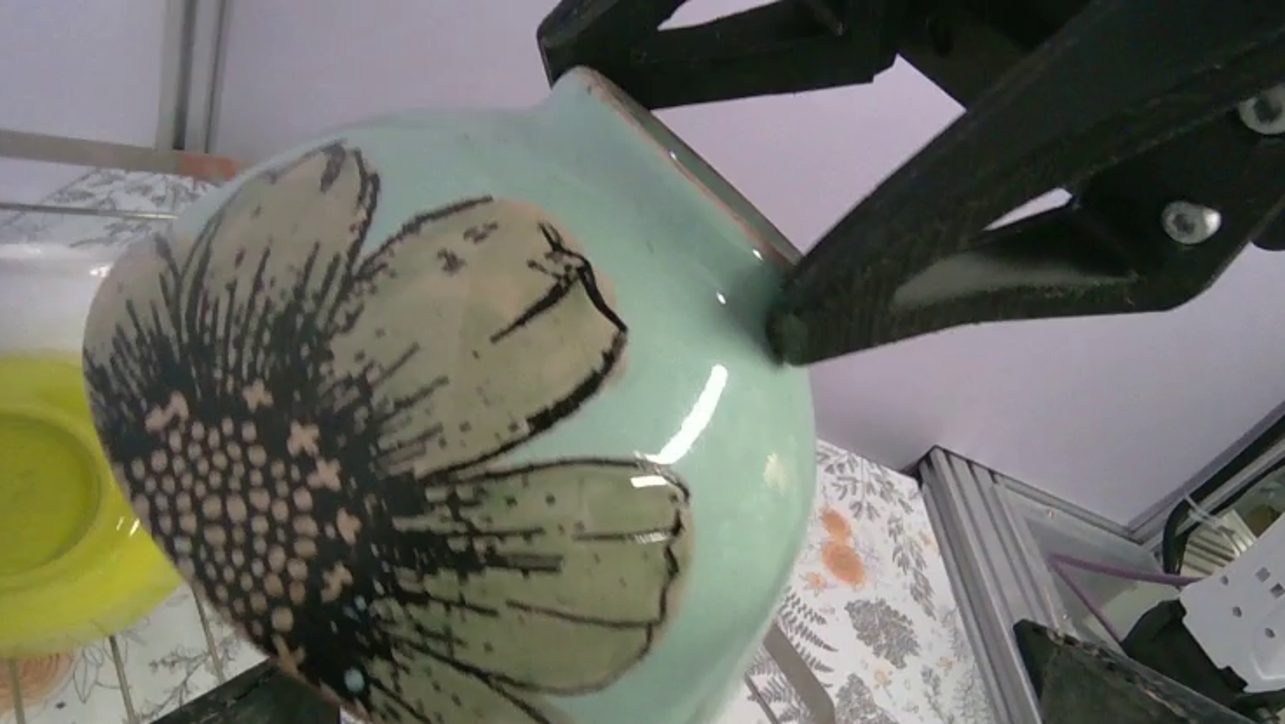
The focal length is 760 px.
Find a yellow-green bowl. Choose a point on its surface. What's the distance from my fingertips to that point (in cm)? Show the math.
Where the fingertips would meet: pixel (685, 690), depth ≈ 9.5 cm
Yellow-green bowl: pixel (49, 571), depth ≈ 23.9 cm
Forward = object depth - fingertip depth = 23.9 - 9.5 = 14.4 cm
Right of the fingertips ≈ -20.1 cm
Down from the fingertips ≈ 1.5 cm
Straight-line distance = √(forward² + right² + down²) = √(14.4² + (-20.1)² + 1.5²) = 24.8 cm
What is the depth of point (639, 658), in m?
0.087
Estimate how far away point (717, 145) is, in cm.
59.2
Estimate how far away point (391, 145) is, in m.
0.089
